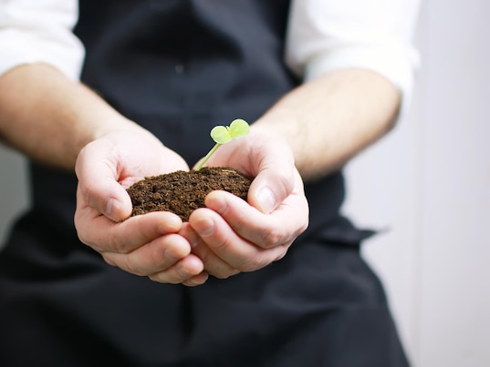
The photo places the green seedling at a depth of 0.678 metres.
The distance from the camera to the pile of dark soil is 0.654 metres.
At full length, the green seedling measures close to 0.054 metres.
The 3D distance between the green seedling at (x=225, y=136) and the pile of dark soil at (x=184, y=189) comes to 0.056 metres.
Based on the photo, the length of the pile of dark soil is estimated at 0.089 metres.
